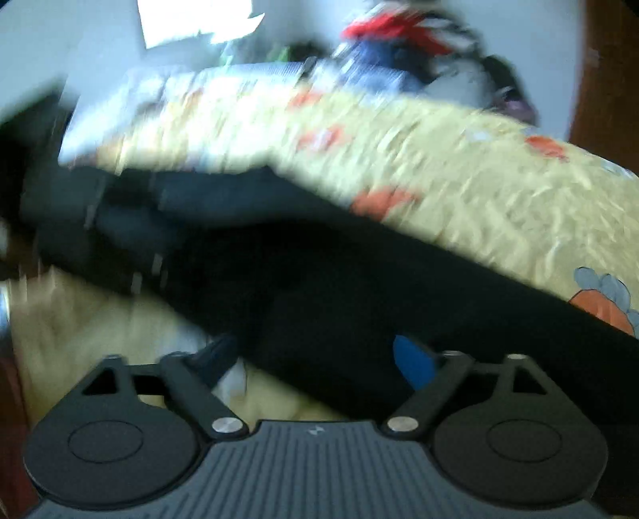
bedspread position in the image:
(479, 179)
